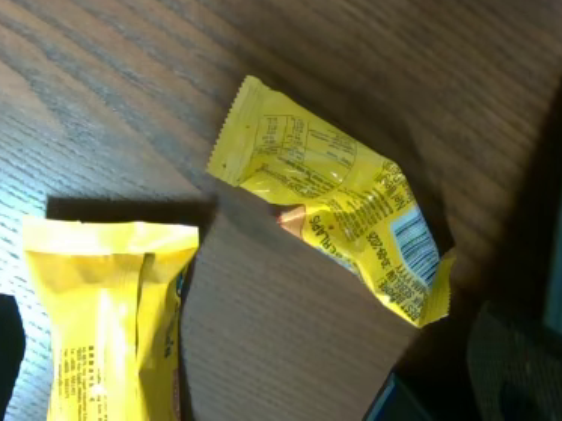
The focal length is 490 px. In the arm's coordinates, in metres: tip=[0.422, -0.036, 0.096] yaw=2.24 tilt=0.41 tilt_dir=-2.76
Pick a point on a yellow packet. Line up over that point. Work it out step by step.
Yellow packet: pixel (285, 156)
Where the gripper would land: (208, 215)
Gap right in the image: about 0.024 m
Gap up in the image: about 0.027 m
Image right, in the arm's axes = (cos(yaw), sin(yaw)) = (cos(2.24), sin(2.24)) = (-0.620, 0.784)
Image up, in the arm's axes = (-sin(yaw), cos(yaw)) = (-0.784, -0.620)
Move = gap right * image right + gap up * image up = 0.024 * (-0.620, 0.784) + 0.027 * (-0.784, -0.620) = (-0.036, 0.002) m
New position = tip + move = (0.422, -0.036) + (-0.036, 0.002) = (0.386, -0.034) m
Distance to move = sqrt((-0.036)^2 + 0.002^2) = 0.036 m
Lined up already (within 0.02 m)? 0.036 >= 0.02, so no
